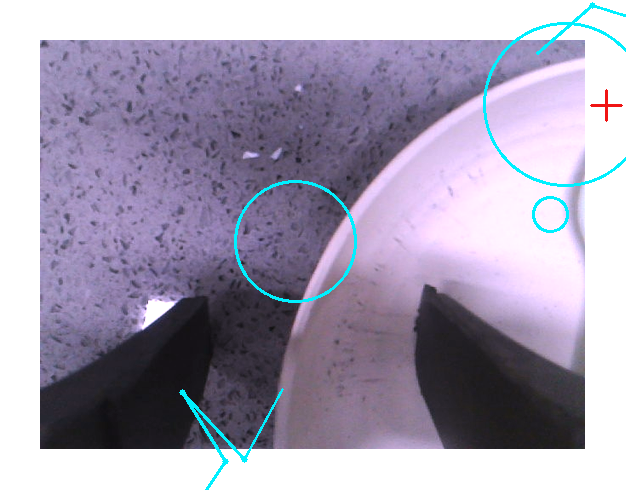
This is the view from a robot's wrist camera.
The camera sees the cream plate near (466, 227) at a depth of 13.0cm.
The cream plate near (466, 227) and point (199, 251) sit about 8.3cm from each other.
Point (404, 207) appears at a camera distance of 12.0cm.
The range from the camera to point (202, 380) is 10.7cm.
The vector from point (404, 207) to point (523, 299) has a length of 5.1cm.
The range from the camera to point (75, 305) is 12.7cm.
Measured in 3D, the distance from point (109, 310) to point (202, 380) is 4.2cm.
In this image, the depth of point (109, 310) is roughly 12.8cm.
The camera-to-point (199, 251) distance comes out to 13.0cm.
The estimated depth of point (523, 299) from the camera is 13.3cm.
